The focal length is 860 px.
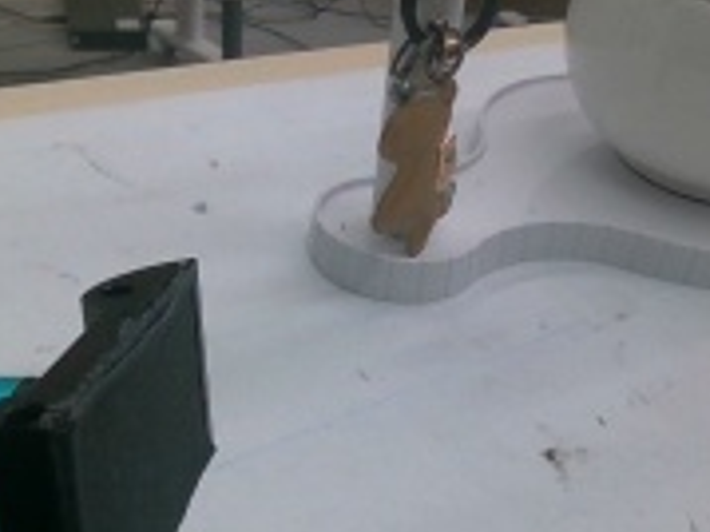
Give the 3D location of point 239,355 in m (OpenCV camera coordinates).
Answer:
(-0.032, 0.026, 0.247)

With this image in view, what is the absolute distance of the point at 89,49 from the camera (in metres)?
2.11

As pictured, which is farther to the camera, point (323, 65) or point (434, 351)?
point (323, 65)

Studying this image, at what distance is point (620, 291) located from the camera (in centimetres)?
29.3

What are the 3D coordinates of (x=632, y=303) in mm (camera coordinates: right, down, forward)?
(95, 13, 288)

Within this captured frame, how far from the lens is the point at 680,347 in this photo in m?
0.27

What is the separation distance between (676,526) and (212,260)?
0.534 feet

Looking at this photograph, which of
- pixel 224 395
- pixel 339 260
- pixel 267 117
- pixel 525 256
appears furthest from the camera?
pixel 267 117

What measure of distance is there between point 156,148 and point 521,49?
0.796ft

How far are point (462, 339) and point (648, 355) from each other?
60 mm

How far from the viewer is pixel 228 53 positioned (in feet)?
4.14

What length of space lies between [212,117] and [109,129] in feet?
0.14

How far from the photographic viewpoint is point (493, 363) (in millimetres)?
254

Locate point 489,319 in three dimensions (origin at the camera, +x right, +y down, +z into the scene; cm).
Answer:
(4.3, 1.7, 27.2)

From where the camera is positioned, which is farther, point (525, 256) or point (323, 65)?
point (323, 65)

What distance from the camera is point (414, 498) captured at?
20.7cm

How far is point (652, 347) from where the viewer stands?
0.878 ft

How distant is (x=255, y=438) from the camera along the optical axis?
220 mm

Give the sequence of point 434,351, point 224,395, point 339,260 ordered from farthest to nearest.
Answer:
point 339,260, point 434,351, point 224,395

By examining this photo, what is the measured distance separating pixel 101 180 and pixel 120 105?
0.07 metres

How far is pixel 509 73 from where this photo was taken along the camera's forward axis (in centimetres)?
45.9

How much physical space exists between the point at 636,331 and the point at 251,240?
0.433ft
